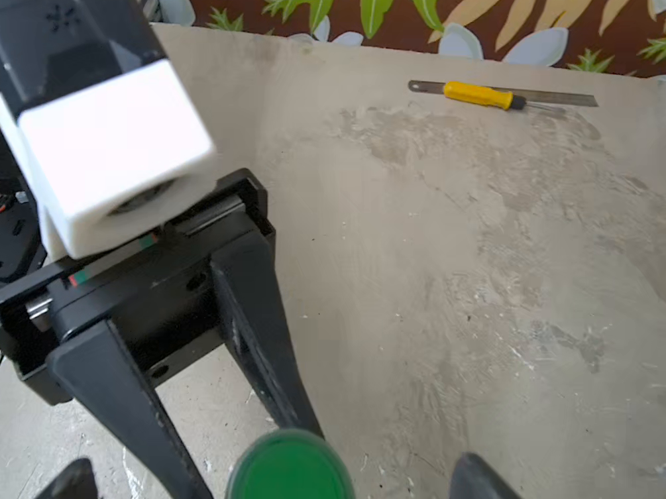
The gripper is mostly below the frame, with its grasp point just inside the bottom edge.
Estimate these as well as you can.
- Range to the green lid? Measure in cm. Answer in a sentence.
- The depth is 11.1 centimetres.
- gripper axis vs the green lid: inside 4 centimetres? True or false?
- True
